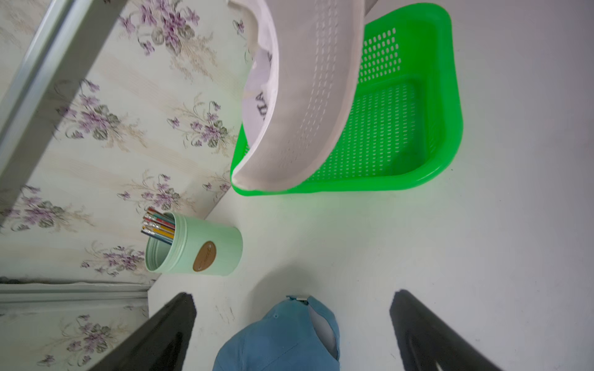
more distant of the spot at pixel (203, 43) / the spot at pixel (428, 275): The spot at pixel (203, 43).
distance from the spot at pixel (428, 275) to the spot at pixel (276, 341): 20.7 cm.
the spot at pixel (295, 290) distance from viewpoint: 36.6 cm.
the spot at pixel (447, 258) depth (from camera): 26.2 cm.
